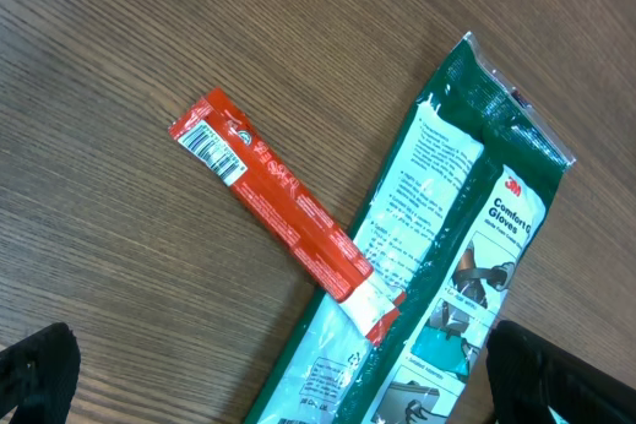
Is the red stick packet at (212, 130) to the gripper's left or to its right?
Hmm, left.
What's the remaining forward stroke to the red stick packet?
Approximately 0.118 m.
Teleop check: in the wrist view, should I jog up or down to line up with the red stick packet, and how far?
I'd say 0.019 m up.
